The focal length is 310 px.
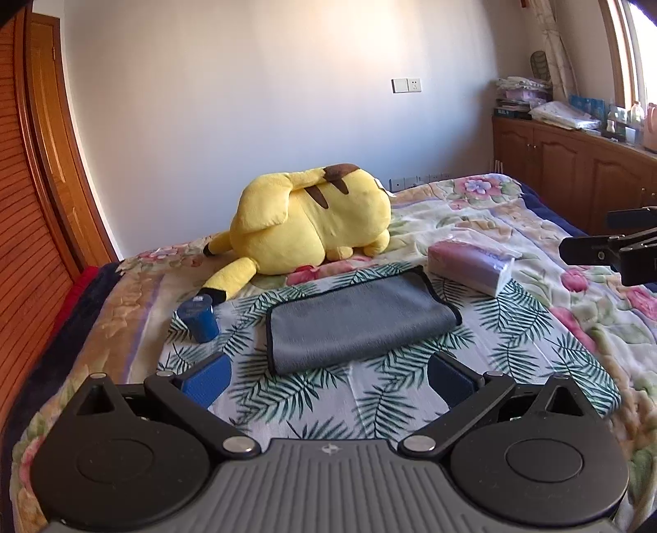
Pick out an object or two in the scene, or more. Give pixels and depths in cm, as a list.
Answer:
- small blue cup (199, 318): 47.9 cm
- big yellow plush (312, 222): 68.1 cm
- leaf-print cloth (370, 394): 37.7 cm
- floral blanket (493, 205): 86.0 cm

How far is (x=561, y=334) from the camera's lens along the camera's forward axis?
0.387 m

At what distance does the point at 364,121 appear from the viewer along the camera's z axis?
1504mm

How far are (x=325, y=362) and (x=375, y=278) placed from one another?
0.740ft

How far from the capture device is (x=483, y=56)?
1.322 meters

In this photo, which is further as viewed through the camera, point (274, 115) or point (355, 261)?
point (274, 115)

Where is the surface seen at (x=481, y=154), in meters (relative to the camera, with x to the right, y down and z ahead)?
(0.961, -0.838, 1.674)

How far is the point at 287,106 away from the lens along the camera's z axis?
140.2 centimetres

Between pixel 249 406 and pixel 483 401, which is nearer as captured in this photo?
pixel 483 401

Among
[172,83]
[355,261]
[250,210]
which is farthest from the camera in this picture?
[172,83]

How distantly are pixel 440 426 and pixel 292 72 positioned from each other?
1.701 m

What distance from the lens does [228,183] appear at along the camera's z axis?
156.8 centimetres

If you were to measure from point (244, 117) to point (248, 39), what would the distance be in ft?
1.486

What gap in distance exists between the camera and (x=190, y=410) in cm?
7.2

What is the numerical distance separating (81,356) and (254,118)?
4.580ft

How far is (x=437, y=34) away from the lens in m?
1.247

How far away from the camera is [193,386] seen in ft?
0.337

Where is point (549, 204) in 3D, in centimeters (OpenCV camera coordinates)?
(118.4, -43.6, 131.6)
